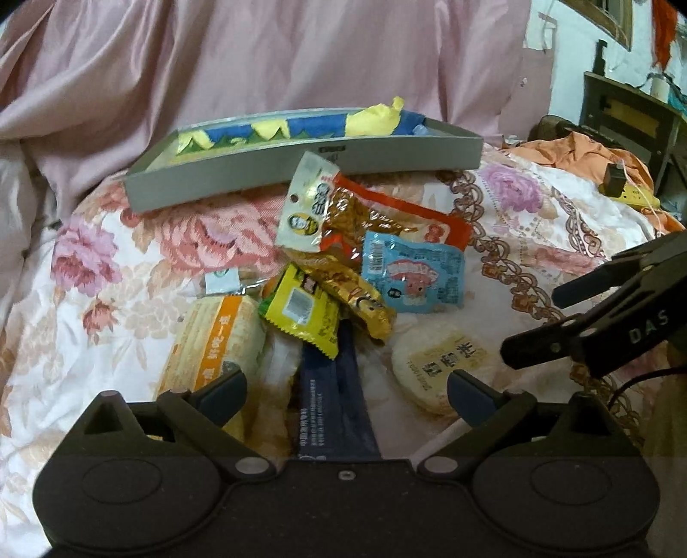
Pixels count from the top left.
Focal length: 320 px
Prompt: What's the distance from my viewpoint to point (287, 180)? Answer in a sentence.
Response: In this image, the depth of point (287, 180) is roughly 254 mm.

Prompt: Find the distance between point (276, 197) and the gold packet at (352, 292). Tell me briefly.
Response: Straight-line distance, point (276, 197) to the gold packet at (352, 292): 127 mm.

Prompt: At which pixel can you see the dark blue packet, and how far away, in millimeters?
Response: (331, 399), 173 mm

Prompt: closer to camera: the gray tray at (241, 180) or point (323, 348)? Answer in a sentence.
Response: Looking at the gray tray at (241, 180) and point (323, 348), the camera sits closer to point (323, 348).

